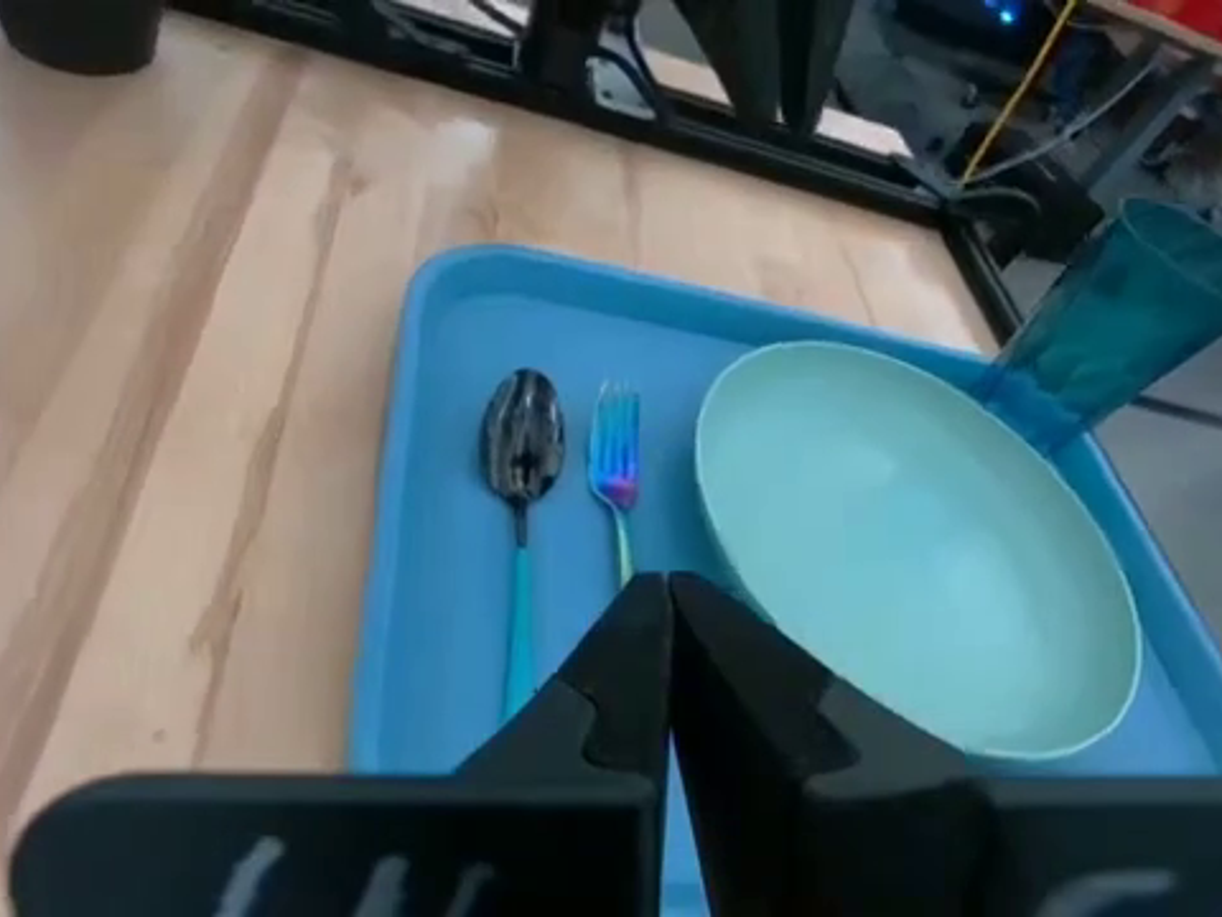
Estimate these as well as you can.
<question>Before the grasp: does the teal cup near (1164, 284) fit within a 50 mm grip aperture? True or false?</question>
<answer>False</answer>
<question>How far from the camera would you say the teal cup near (1164, 284) is? No need to be exact.</question>
<answer>413 mm</answer>
